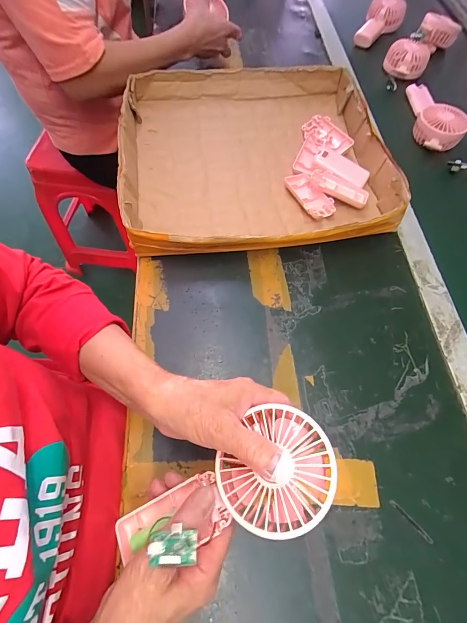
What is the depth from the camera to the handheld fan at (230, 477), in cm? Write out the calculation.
Edge pixels: (117, 520), (336, 488)
True size parallel to the image plane ≈ 16.8 cm
Size in the image = √((336 - 117)² + (520 - 488)²) = 221 px
Focal length ≈ 310 px
Depth = focal length × true size / size in the image = 310 × 16.8 / 221 = 23.6 cm
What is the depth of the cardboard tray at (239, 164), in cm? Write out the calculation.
Edge pixels: (116, 189), (404, 173)
True size parallel to the image plane ≈ 48.3 cm
Size in the image = √((404 - 116)² + (189 - 173)²) = 288 px
Depth = focal length × true size / size in the image = 310 × 48.3 / 288 = 52.0 cm
